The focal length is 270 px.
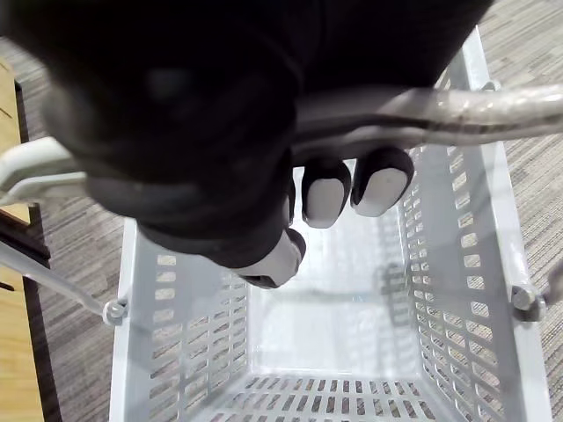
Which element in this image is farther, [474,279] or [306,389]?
[306,389]

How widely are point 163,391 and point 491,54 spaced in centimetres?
117.4

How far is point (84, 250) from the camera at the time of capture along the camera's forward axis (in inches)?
28.01

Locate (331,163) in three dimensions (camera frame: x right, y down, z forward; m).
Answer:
(0.018, -0.019, 0.086)

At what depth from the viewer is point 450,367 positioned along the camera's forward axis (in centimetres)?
23.4

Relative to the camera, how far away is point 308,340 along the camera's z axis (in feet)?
1.094

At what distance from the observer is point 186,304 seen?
0.788ft

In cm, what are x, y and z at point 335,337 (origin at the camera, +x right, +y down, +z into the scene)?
(7.7, 14.4, 33.0)

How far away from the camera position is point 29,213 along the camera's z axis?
77.4 centimetres

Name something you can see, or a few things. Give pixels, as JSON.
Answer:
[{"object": "white plastic basket", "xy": [439, 289]}]

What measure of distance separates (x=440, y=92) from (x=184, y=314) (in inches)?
9.50

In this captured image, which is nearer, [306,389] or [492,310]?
[492,310]

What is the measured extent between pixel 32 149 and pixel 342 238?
1.081ft

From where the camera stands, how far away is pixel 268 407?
24.6cm

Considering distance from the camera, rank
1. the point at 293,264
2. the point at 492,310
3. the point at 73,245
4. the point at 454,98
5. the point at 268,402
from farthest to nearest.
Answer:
the point at 73,245, the point at 268,402, the point at 492,310, the point at 293,264, the point at 454,98

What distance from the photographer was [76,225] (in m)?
0.757

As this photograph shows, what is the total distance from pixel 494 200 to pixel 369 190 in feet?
0.338

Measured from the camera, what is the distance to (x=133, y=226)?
19.8cm
